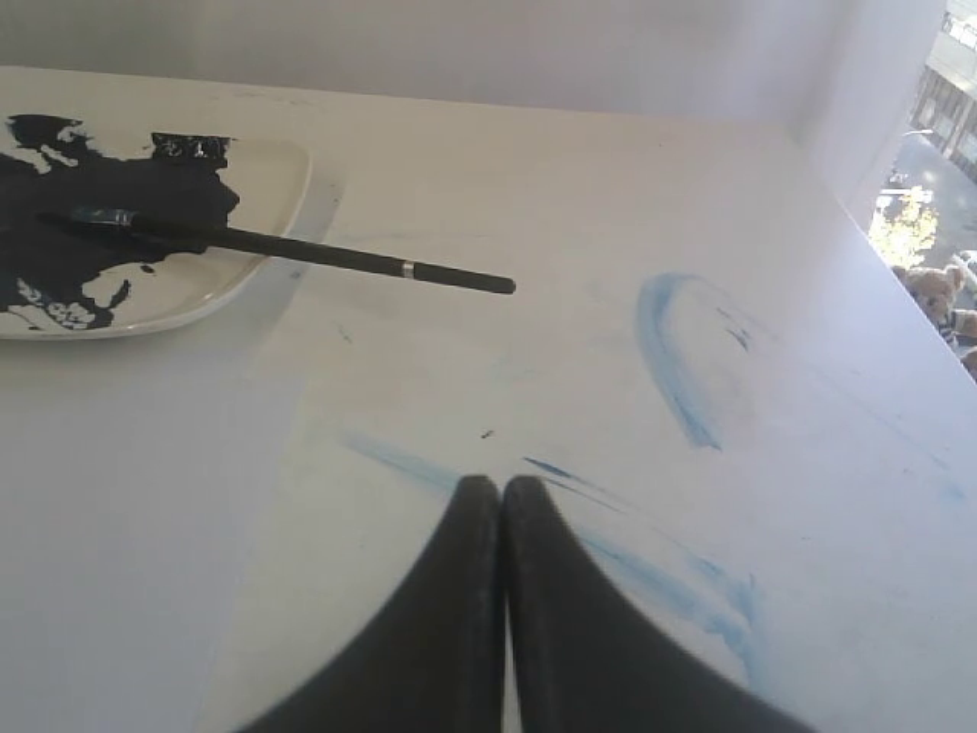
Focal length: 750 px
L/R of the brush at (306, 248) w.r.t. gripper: left
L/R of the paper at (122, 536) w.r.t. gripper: left
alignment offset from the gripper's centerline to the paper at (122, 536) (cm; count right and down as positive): (-14.0, 10.2)
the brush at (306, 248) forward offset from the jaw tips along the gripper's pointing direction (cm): 30.1
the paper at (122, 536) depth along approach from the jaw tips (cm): 14.8
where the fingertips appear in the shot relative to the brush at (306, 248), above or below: below
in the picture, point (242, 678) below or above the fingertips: below
